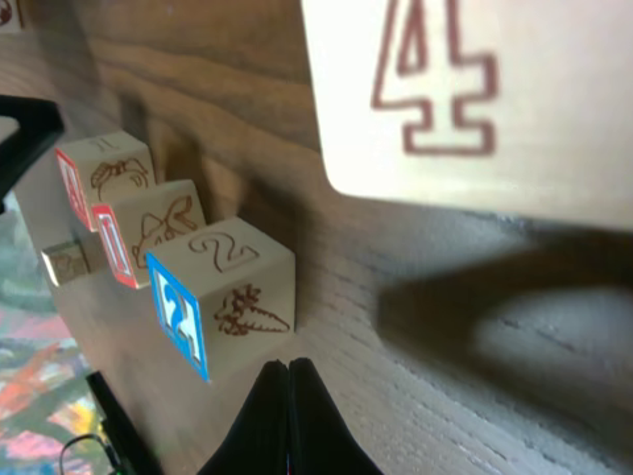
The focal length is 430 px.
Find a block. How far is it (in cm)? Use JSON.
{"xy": [223, 269], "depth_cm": 10.8}
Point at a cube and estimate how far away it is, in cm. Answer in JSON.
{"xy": [106, 164], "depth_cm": 16.2}
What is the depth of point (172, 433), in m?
0.339
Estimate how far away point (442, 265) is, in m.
0.077
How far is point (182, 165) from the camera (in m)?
0.150
